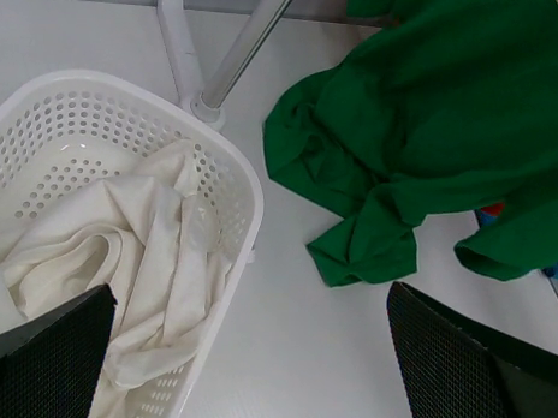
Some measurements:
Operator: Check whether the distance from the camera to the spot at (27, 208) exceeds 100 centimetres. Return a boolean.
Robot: false
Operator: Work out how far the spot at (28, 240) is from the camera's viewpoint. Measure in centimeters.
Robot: 35.5
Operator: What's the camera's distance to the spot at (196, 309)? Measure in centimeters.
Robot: 37.2
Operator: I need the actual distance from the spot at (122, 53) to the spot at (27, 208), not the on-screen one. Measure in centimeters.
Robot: 23.6
